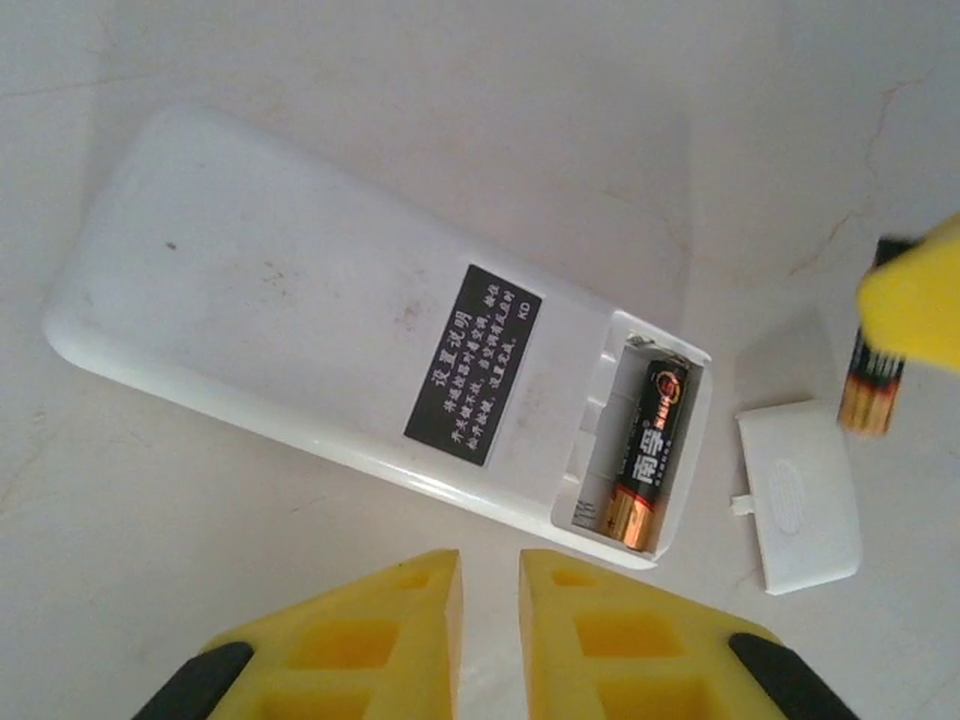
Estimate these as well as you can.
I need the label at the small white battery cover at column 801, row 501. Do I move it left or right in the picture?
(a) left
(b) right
(b) right
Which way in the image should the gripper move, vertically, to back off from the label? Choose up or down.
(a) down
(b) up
(a) down
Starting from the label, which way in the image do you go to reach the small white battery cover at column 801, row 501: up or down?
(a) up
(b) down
(b) down
